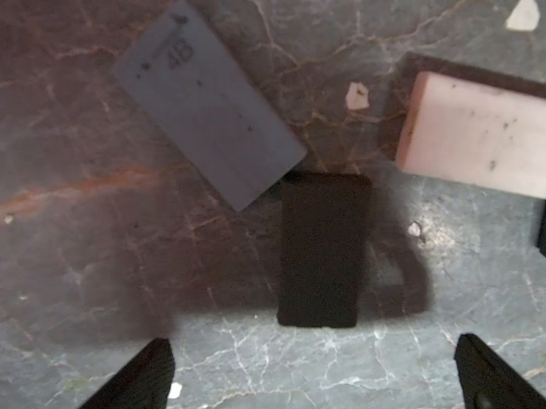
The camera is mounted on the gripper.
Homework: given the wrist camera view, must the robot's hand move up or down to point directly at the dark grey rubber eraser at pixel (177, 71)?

up

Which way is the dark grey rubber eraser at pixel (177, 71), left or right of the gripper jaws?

left

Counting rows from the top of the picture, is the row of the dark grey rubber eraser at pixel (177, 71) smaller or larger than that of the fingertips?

smaller

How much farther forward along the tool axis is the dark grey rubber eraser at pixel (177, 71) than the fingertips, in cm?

1.4cm

